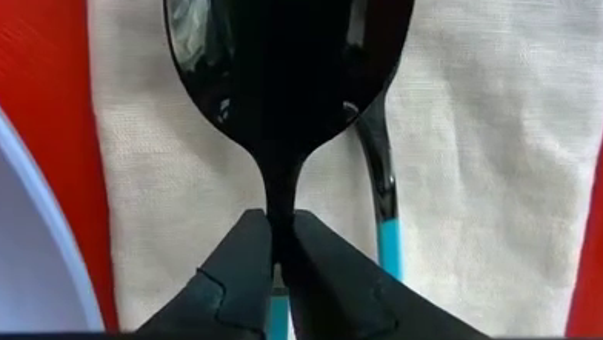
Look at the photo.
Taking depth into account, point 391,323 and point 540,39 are 9.1 centimetres apart.
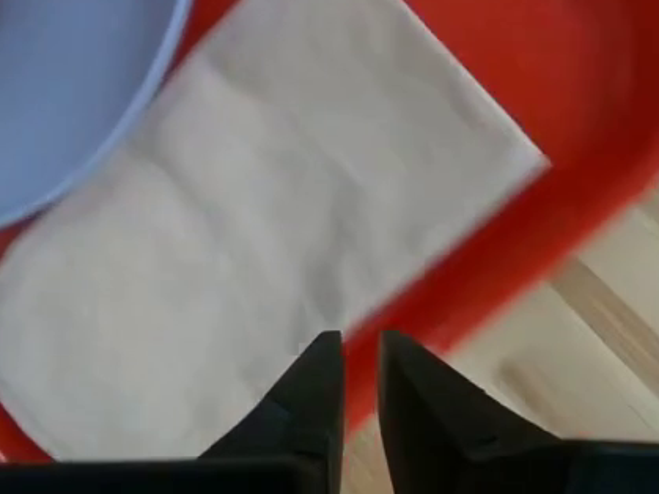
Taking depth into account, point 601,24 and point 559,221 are 7.2 centimetres apart.
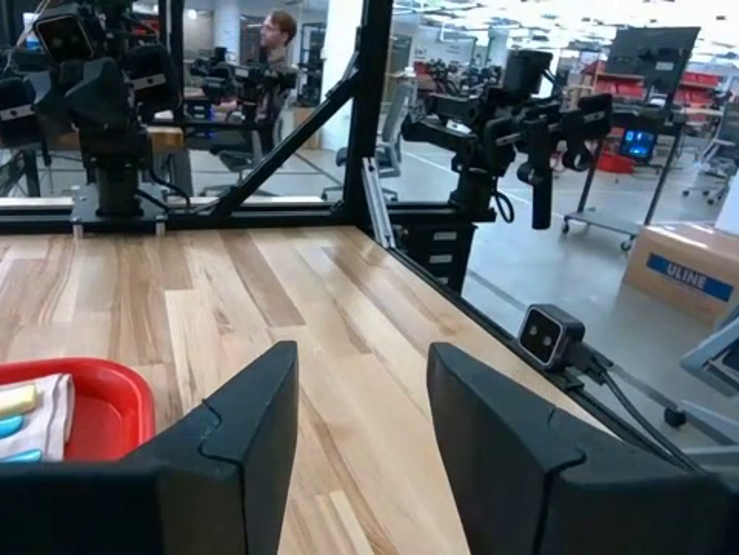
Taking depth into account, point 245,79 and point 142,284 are 146.7 centimetres apart.
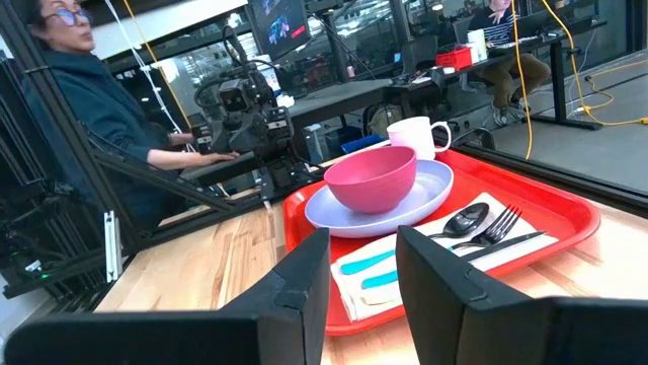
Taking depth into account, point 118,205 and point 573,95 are 384.8 centimetres apart.
